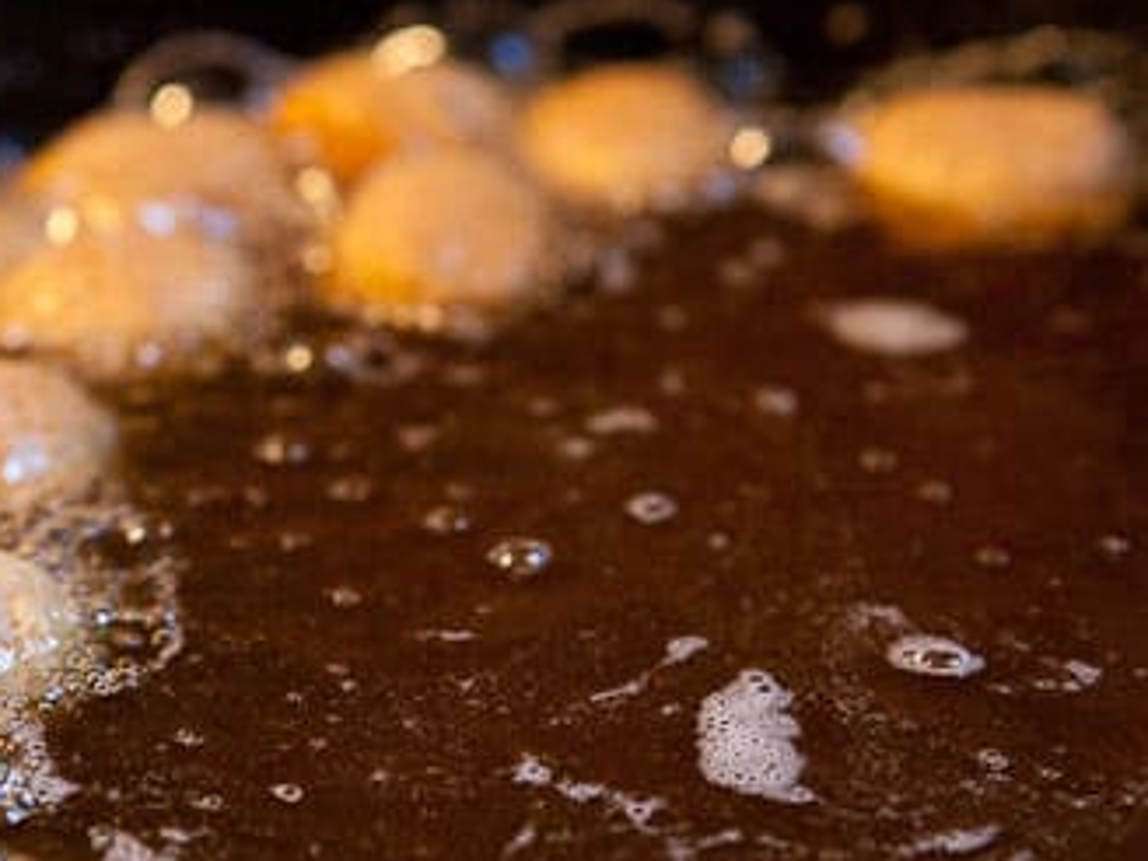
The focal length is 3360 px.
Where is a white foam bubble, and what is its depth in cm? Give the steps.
Location: (894, 327)
Opposite edges: (824, 320), (964, 334)
Apparent size = √((964 - 824)² + (334 - 320)²) = 141 px
True size ≈ 2.2 cm
Depth = focal length · true size / apparent size = 3360 · 2.2 / 141 = 52.4 cm
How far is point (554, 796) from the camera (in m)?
0.427
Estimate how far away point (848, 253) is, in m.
0.537
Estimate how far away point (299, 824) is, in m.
0.424
